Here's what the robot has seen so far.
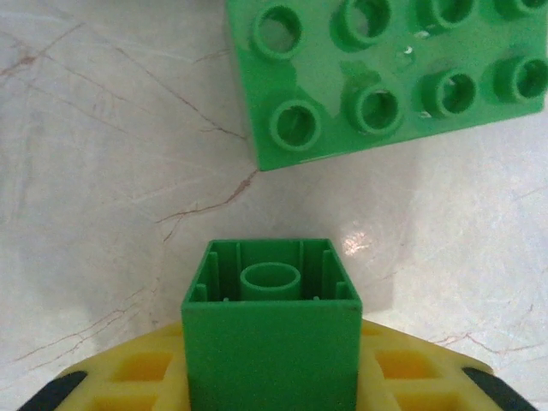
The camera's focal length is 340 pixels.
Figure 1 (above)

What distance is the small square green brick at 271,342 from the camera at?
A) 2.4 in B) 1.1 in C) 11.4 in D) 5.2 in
A
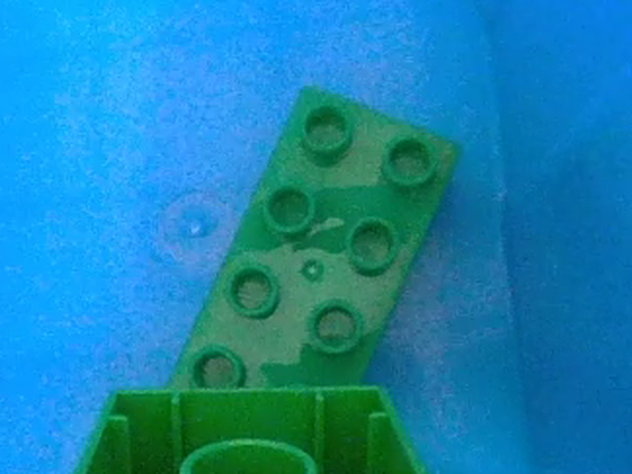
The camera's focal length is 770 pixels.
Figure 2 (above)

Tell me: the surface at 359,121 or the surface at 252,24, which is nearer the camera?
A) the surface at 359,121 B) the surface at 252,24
A
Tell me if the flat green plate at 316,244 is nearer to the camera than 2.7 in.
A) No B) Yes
A
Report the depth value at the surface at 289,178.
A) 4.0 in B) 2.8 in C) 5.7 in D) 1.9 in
C
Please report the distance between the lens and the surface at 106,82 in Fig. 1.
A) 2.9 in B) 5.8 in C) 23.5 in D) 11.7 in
A
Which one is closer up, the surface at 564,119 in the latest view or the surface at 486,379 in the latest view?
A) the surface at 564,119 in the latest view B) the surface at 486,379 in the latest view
A
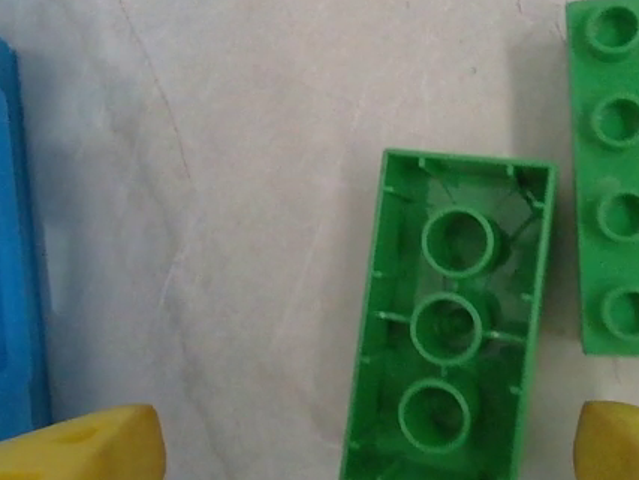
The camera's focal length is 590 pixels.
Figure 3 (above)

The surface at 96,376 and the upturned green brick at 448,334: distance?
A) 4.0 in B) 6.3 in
A
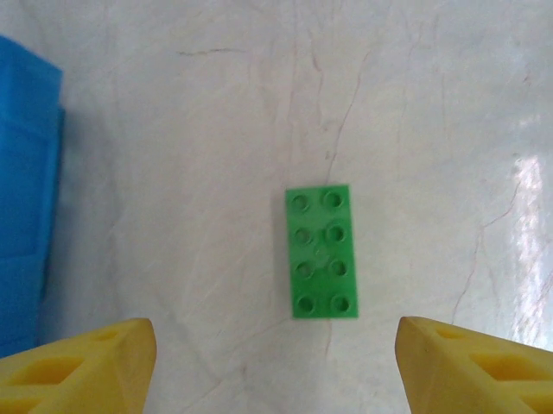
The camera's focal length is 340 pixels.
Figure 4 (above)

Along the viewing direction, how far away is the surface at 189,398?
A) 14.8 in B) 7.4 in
B
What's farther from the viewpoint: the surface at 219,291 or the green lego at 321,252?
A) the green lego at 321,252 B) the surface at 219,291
B
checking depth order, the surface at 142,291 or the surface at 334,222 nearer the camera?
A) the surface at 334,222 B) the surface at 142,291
A
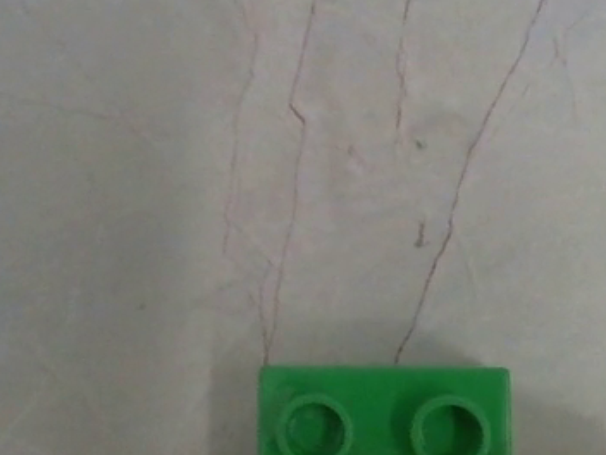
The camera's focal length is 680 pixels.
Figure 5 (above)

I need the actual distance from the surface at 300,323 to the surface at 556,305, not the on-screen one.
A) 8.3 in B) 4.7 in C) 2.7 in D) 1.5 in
D
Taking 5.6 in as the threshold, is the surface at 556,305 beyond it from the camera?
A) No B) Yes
A
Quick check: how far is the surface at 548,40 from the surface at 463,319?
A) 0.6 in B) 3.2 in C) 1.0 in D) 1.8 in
D
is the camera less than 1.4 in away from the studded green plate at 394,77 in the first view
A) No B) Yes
A
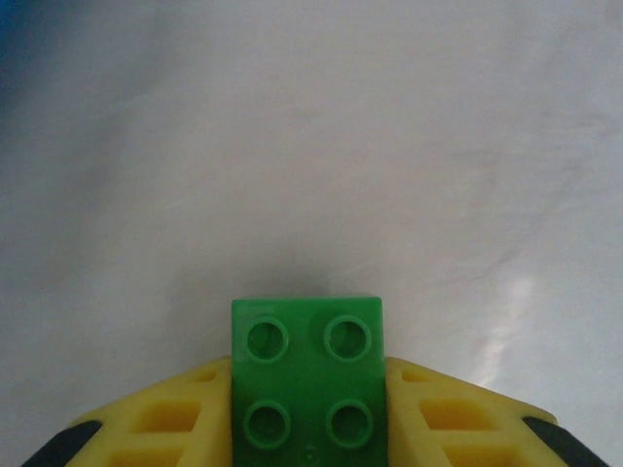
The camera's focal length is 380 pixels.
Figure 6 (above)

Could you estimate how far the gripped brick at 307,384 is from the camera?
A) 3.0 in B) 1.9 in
A
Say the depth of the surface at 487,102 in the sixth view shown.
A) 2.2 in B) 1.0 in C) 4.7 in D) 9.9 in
C
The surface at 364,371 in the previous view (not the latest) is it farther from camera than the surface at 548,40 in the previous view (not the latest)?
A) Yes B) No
B
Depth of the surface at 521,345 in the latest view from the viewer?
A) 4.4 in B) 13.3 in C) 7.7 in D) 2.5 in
A
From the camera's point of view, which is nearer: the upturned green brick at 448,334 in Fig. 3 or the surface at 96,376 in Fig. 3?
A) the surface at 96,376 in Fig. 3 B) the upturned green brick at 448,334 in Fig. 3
B
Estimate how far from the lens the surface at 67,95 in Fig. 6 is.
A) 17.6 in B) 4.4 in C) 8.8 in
B
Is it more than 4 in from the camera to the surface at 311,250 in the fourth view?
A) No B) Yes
B
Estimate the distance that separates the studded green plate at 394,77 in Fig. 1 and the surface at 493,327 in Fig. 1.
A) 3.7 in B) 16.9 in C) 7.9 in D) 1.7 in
A
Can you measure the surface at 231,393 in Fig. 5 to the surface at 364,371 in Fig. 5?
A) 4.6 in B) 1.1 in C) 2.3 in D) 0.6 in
B
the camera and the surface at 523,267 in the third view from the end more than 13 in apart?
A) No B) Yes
A
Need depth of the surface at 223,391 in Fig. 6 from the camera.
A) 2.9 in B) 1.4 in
A
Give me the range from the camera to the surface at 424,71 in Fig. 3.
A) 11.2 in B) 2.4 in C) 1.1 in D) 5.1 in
D
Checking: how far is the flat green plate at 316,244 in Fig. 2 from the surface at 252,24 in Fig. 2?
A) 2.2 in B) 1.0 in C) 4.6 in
A
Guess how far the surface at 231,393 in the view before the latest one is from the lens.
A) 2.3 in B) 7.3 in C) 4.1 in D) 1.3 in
C
